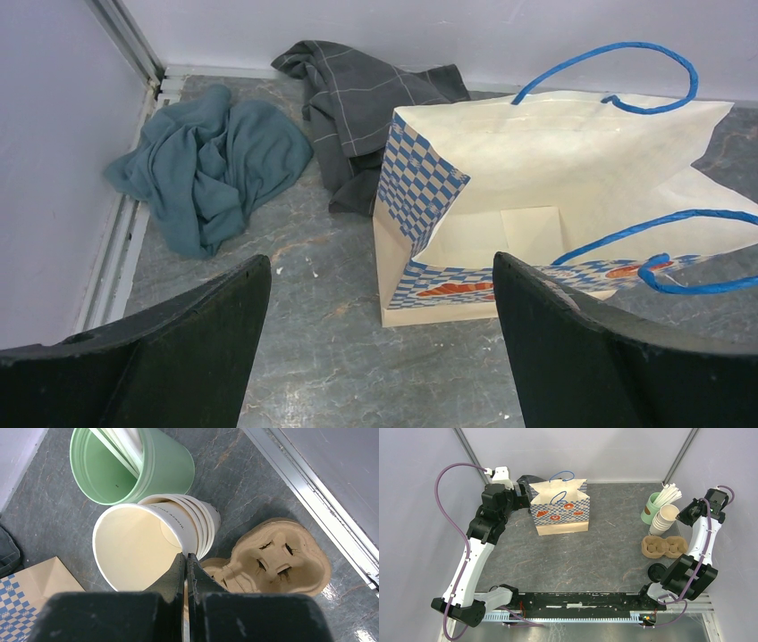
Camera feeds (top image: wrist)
How much do the fingers need to go left or right to get in line with the bag at (536, 170)? In centimeters, please. Tell me briefly. 16.6cm right or so.
How much does the wrist need to advance for the fingertips to be even with the teal cloth at (206, 164)? In centimeters, please. Tell me briefly. Approximately 27.4cm.
left or right to line up w/ the teal cloth at (206, 164)? Tell me briefly. Left, as far as I can tell.
At what distance from the camera does the dark grey cloth at (366, 98) appear? In centimeters, please. Tell me briefly. Estimated at 54.5cm.
How far should I advance the hand so its fingertips are level with the bag at (536, 170)? In centimeters, please. Tell me briefly. Looks like 21.8cm.
